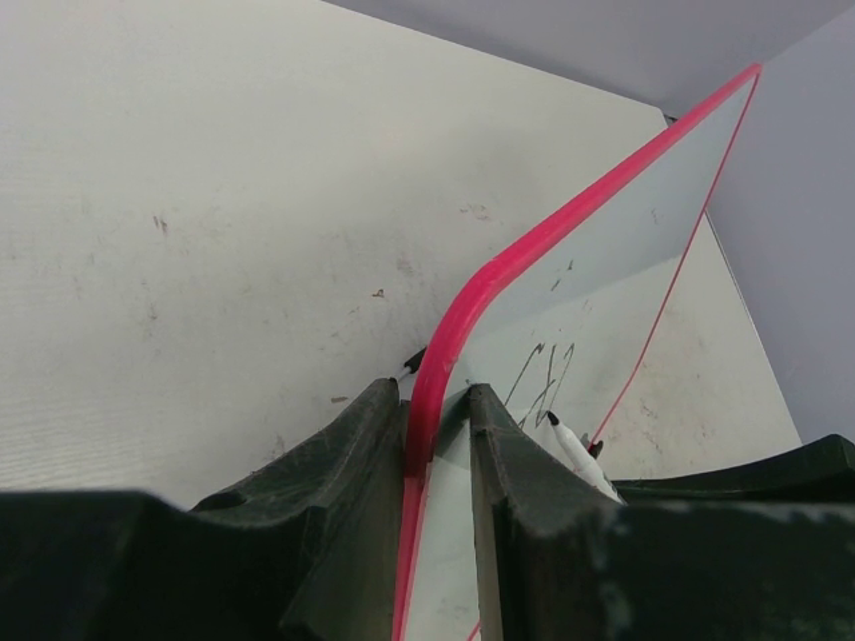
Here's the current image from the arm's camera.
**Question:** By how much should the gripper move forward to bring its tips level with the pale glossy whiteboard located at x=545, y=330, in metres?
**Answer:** Still 0.034 metres.

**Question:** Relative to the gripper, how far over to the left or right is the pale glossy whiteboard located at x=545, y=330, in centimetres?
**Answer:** Estimate: 3.4 centimetres right.

